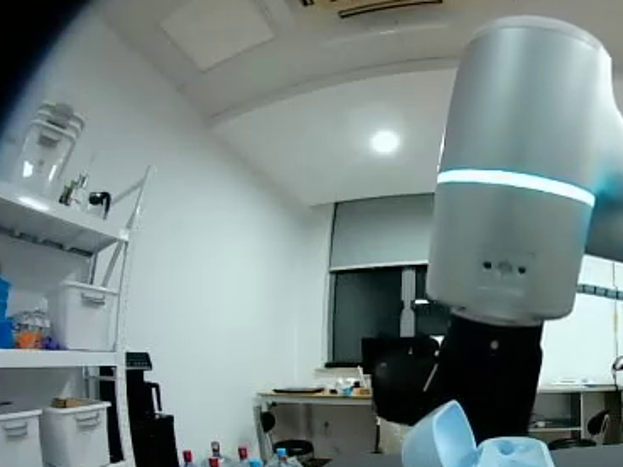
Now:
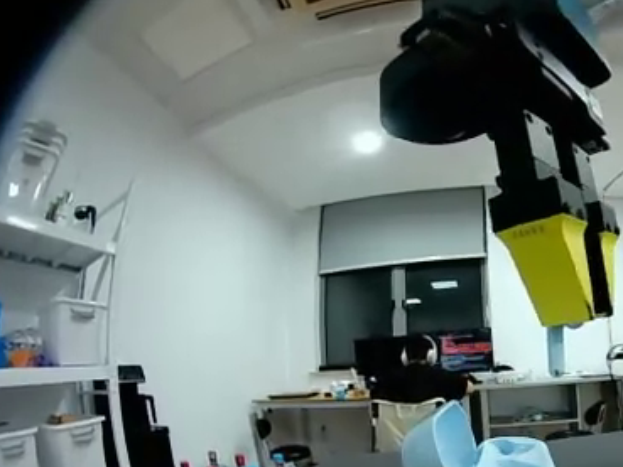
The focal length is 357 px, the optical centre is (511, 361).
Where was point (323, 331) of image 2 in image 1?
[330, 328]
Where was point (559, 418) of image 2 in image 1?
[562, 426]
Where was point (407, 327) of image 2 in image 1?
[415, 328]
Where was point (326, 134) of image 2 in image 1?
[345, 132]
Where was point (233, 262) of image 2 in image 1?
[245, 254]
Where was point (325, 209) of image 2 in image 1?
[338, 207]
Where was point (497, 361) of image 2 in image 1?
hidden
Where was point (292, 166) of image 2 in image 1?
[308, 162]
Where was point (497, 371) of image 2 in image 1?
hidden
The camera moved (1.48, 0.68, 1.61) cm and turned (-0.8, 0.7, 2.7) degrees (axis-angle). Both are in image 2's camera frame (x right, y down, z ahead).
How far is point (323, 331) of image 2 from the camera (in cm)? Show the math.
Same point in image 1: (330, 328)
Lens distortion: too large to triangulate
Depth ≈ 291.0 cm
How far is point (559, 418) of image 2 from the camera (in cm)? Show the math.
Same point in image 1: (562, 426)
Lens distortion: small
With the camera's turn undone = (562, 426) rotated by (0.8, -0.7, -2.7) degrees = (560, 418)
Parallax in x = 560 − 559 = 1 px, too small to triangulate
Depth ≈ 264.1 cm
